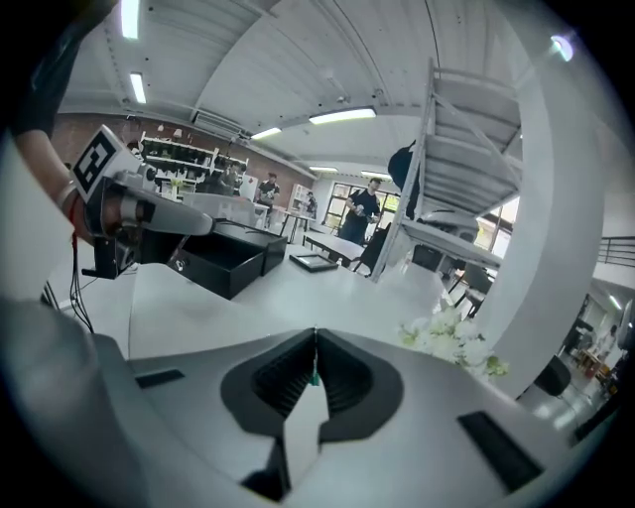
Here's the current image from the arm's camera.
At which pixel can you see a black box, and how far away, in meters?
(223, 260), 0.4 m
